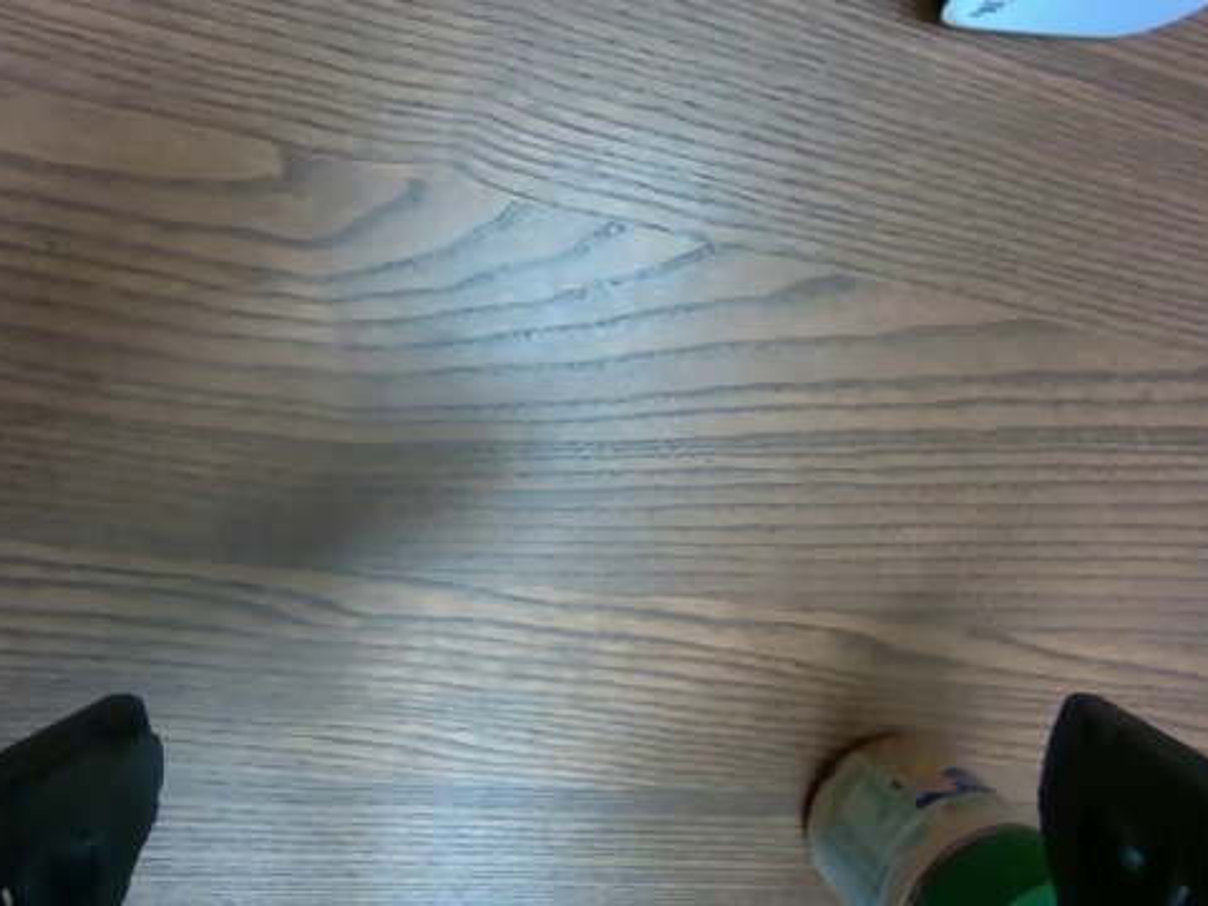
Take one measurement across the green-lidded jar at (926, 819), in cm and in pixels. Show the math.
True size: about 7.0 cm
Opposite edges: (809, 819), (1017, 819)
Apparent size = 1017 - 809 = 208 px
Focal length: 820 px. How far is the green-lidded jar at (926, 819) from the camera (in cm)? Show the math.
Distance from the camera = focal length * true size / apparent size = 820 * 7.0 / 208 = 27.6 cm
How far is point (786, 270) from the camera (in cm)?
27.1
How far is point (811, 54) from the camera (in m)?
0.260
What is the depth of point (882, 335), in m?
0.284
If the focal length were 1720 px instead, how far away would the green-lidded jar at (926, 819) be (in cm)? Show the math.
Distance from the camera = focal length * true size / apparent size = 1720 * 7.0 / 208 = 57.9 cm
